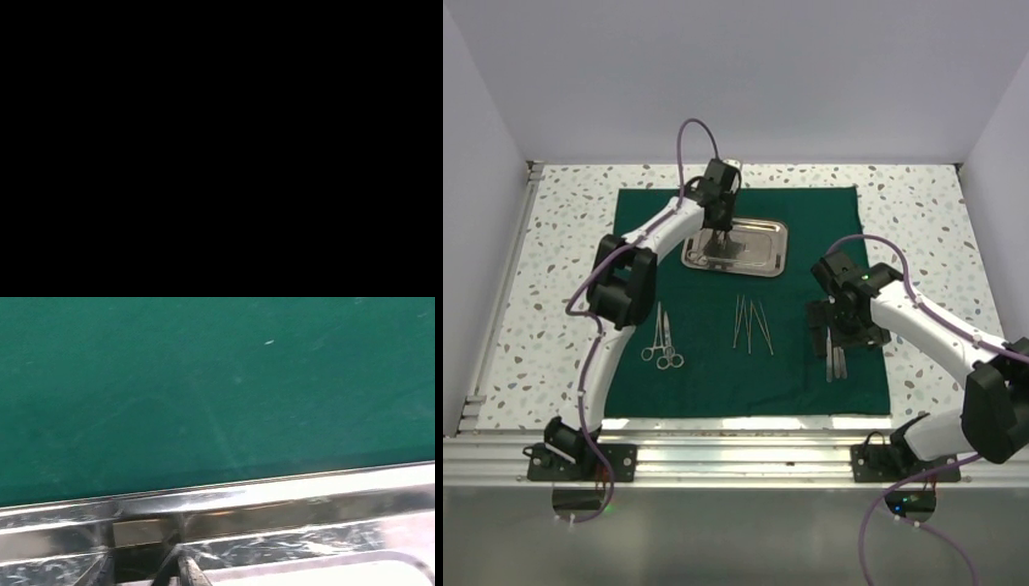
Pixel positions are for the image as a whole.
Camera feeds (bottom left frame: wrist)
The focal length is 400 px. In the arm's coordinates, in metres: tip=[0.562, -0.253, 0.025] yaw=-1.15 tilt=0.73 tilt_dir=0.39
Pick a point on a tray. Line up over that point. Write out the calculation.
Tray: pixel (297, 489)
Where the gripper would land: (146, 560)
Gap right in the picture ≈ 0.056 m
Gap up in the picture ≈ 0.027 m
Picture right, in the arm's axes = (cos(yaw), sin(yaw)) = (cos(-1.15), sin(-1.15)) = (0.408, -0.913)
Picture up, in the arm's axes = (-sin(yaw), cos(yaw)) = (0.913, 0.408)
Move = gap right * picture right + gap up * picture up = 0.056 * (0.408, -0.913) + 0.027 * (0.913, 0.408) = (0.047, -0.040) m
Target = tip + move = (0.562, -0.253) + (0.047, -0.040) = (0.609, -0.293) m
Distance to move = sqrt(0.047^2 + (-0.040)^2) = 0.062 m
Already lined up (within 0.02 m)? 0.062 >= 0.02, so no
